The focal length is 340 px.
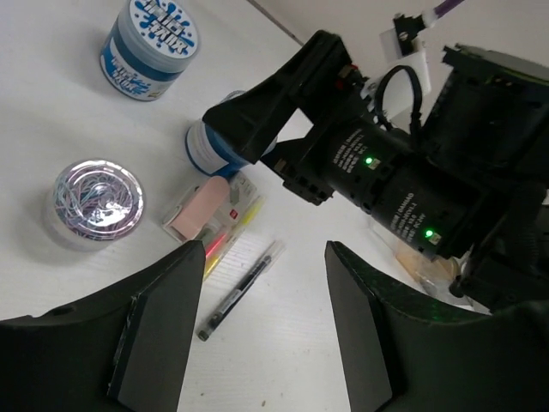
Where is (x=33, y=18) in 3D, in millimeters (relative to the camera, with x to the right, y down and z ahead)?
(-198, -157, 271)

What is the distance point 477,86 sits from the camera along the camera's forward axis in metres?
0.15

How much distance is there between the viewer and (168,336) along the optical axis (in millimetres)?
101

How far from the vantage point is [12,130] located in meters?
0.24

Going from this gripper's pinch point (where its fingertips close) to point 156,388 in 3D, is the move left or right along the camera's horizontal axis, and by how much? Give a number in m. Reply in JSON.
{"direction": "left", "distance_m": 0.027}

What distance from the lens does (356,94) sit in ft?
0.74

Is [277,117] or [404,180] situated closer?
[404,180]

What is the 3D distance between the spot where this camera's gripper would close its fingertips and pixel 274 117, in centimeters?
11.0

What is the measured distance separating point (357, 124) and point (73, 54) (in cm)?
24.8

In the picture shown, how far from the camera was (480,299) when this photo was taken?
0.18m

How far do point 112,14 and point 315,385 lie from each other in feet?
1.44

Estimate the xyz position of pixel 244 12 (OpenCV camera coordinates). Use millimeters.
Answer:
(-44, -268, 450)

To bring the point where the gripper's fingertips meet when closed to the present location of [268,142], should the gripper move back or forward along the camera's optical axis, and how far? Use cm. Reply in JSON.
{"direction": "forward", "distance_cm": 8.5}

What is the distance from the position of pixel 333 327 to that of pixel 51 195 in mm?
335

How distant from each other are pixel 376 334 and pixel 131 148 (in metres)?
0.28

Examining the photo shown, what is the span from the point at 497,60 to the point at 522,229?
8.2 cm

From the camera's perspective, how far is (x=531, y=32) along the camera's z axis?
0.50 metres

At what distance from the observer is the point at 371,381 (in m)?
0.08

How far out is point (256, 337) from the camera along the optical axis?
13.36 inches

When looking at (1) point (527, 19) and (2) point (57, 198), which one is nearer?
(2) point (57, 198)

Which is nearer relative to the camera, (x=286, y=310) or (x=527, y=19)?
(x=286, y=310)

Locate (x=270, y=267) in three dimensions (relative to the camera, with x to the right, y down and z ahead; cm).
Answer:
(-0.7, 6.2, 37.2)

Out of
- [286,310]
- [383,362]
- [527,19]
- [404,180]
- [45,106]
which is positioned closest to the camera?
[383,362]

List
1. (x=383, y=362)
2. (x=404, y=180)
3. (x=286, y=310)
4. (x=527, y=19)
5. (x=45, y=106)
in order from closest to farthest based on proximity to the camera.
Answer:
(x=383, y=362), (x=404, y=180), (x=45, y=106), (x=286, y=310), (x=527, y=19)

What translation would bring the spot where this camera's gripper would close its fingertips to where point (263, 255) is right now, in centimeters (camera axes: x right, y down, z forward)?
(-0.9, 3.3, 22.1)

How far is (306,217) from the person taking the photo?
1.422ft

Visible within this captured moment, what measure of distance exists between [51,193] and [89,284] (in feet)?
0.25
